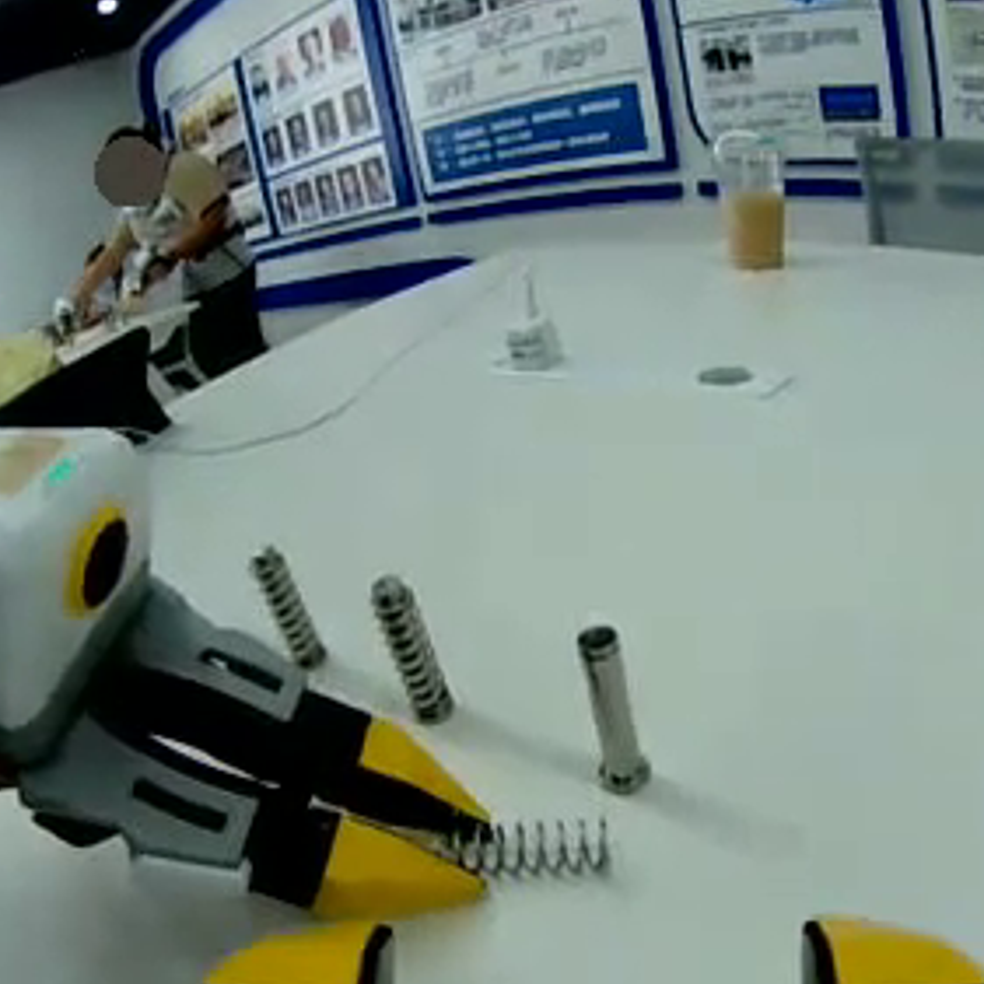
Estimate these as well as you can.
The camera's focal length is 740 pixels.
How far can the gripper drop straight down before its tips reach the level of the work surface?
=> Roughly 60 millimeters
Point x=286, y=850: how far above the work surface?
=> Roughly 43 millimeters
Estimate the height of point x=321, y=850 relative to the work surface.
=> Roughly 39 millimeters
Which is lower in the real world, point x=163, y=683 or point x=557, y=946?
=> Point x=557, y=946
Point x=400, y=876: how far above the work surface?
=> Roughly 24 millimeters
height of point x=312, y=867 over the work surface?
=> Roughly 38 millimeters
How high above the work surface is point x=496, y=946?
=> Roughly 0 millimeters
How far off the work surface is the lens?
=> Roughly 182 millimeters
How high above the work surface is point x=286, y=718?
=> Roughly 54 millimeters
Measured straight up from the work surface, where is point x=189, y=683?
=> Roughly 71 millimeters
